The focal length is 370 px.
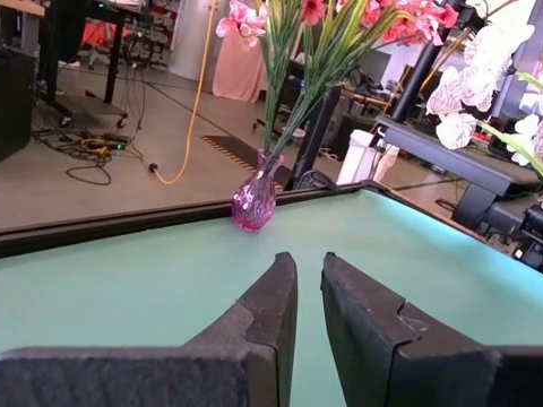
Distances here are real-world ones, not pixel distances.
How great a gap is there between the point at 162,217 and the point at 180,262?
0.249ft

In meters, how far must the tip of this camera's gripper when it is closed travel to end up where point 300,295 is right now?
0.320

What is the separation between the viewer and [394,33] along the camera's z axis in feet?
1.263

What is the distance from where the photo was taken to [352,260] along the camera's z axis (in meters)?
0.531

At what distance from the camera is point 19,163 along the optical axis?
2157 mm

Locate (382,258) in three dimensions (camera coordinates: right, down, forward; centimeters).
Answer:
(17.3, 8.5, 56.5)

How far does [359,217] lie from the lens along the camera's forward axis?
689 millimetres

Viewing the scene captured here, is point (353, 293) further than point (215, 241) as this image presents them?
No

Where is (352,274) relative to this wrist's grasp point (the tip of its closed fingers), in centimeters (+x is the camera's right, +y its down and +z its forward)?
(0.8, -0.3, -2.0)

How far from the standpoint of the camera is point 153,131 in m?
3.398

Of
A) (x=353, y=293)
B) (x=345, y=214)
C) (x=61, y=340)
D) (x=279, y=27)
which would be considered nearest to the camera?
(x=353, y=293)

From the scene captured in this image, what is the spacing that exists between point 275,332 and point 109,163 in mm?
2724

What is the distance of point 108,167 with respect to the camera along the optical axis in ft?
8.064

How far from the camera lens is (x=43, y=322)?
28.2 centimetres

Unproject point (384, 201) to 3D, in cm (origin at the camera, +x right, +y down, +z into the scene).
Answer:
(25.3, -0.4, 81.8)

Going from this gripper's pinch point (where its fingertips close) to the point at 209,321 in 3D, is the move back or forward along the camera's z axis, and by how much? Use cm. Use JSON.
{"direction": "forward", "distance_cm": 22.8}

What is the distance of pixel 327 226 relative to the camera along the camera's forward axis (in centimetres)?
61.2

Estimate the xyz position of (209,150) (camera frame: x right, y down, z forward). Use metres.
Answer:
(-0.570, -0.487, 3.420)

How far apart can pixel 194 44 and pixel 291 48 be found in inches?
236.59

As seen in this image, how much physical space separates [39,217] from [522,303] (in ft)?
6.296

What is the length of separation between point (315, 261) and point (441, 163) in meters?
0.711

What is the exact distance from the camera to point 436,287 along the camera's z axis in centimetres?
53.4

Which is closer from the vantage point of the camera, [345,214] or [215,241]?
[215,241]

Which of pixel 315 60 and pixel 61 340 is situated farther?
pixel 315 60

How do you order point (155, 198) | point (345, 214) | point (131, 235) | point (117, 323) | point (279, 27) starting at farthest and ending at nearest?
1. point (155, 198)
2. point (345, 214)
3. point (131, 235)
4. point (279, 27)
5. point (117, 323)

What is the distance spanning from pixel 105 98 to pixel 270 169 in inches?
133.40

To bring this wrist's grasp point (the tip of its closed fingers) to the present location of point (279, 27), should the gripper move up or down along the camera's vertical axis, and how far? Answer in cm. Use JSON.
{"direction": "up", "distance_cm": 20.1}
